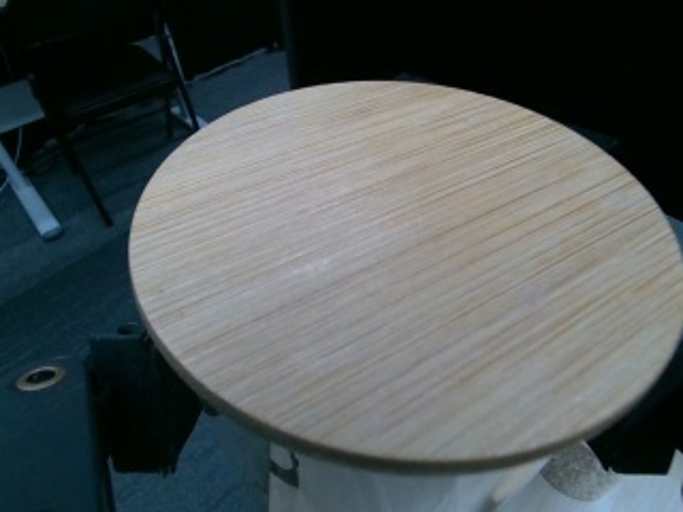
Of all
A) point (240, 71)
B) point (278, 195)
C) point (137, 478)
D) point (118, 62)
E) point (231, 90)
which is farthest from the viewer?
point (240, 71)

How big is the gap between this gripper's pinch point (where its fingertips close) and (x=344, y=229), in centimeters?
3.7

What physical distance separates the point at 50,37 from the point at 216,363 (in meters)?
1.609

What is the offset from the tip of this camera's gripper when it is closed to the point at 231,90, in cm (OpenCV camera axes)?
(-56.6, -84.7, 222.2)

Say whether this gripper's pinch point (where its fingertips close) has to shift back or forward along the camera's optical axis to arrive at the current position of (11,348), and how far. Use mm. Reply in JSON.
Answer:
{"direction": "forward", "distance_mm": 128}

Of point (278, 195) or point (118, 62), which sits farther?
point (118, 62)

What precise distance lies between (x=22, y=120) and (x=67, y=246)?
52.0 cm

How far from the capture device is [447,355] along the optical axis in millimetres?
64

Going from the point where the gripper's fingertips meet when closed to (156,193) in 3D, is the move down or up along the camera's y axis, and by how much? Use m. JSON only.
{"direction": "up", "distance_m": 0.019}

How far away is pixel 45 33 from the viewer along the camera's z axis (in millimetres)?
1283

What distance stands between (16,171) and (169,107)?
2.122 feet

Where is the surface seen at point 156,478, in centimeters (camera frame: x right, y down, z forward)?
(-7.9, 9.5, 19.5)

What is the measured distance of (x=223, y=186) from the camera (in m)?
0.086

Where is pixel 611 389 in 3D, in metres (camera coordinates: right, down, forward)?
(0.035, 0.018, 0.061)

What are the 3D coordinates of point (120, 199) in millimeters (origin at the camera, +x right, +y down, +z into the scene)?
(-838, -215, 1737)

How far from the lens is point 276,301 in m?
0.069

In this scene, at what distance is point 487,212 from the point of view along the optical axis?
0.273 ft

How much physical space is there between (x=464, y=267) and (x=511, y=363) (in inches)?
0.69

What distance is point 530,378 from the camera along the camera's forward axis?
0.203 feet

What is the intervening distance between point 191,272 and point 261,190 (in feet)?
0.071

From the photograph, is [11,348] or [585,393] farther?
[11,348]

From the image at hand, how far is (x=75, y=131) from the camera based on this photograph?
2108 mm

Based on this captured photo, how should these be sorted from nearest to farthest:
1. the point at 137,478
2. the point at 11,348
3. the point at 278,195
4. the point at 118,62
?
the point at 278,195 < the point at 137,478 < the point at 11,348 < the point at 118,62

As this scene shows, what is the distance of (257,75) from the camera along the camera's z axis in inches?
96.13

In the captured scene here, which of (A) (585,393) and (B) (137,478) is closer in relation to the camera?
(A) (585,393)

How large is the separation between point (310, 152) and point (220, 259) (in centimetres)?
3.2

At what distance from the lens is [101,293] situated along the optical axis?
10.52 inches
